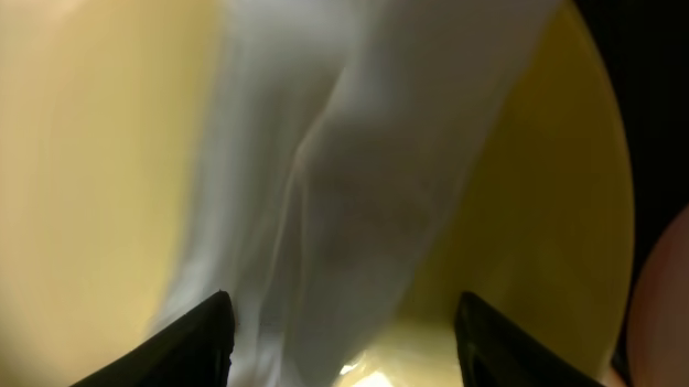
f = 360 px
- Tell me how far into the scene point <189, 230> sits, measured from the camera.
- It's roughly 11.5 centimetres from the lens.
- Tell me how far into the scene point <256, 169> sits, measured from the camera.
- It's roughly 10.9 centimetres from the lens.
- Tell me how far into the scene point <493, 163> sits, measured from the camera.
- It's roughly 9.9 centimetres from the lens.
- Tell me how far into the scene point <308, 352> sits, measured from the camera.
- It's roughly 10.8 centimetres from the lens.
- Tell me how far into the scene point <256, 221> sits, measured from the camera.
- It's roughly 10.9 centimetres from the lens.
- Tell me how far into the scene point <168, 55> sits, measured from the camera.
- It's roughly 11.0 centimetres from the lens.
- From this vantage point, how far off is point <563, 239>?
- Around 9.5 centimetres.
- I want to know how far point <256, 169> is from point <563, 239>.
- The distance is about 8.9 centimetres.
